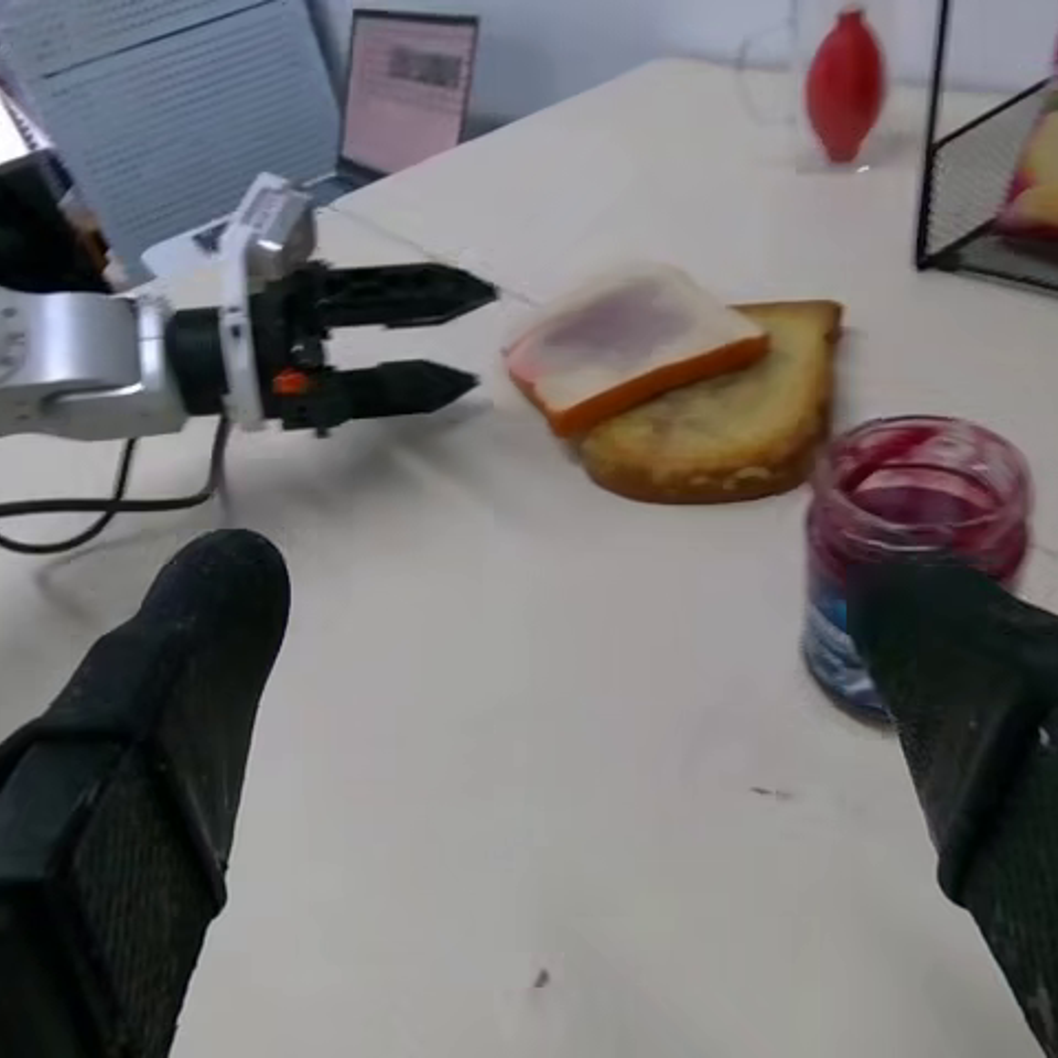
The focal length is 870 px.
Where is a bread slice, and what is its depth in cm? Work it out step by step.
Location: (638, 336)
Endpoints: (518, 387), (719, 304)
Apparent size = sqrt((719 - 518)**2 + (387 - 304)**2) = 217 px
Physical size ~ 10.5 cm
Depth = focal length * physical size / apparent size = 870 * 10.5 / 217 = 42.1 cm
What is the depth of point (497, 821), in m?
0.263
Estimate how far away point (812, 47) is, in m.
0.538
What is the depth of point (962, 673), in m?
0.080
